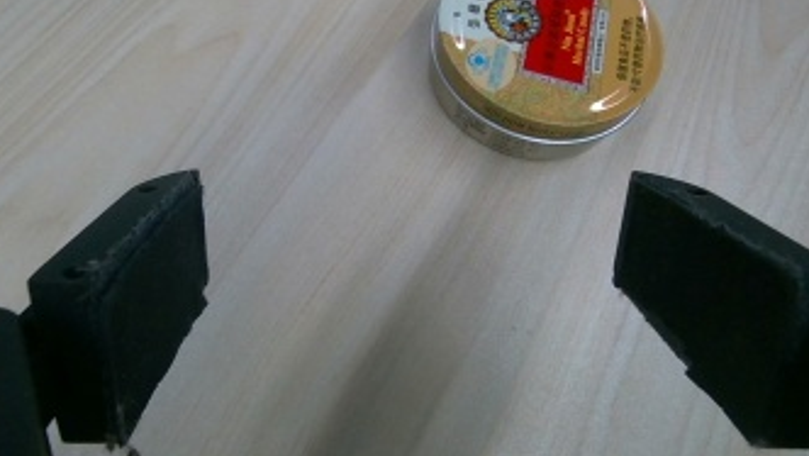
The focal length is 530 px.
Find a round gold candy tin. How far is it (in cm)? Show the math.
Location: (547, 28)
Endpoints: (432, 52), (661, 52)
Size in the image = 661 - 432 = 229 px
Physical size ≈ 7.0 cm
Depth = focal length × physical size / size in the image = 530 × 7.0 / 229 = 16.2 cm
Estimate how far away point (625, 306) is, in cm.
15.3
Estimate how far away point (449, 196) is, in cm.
16.5
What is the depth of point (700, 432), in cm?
14.1
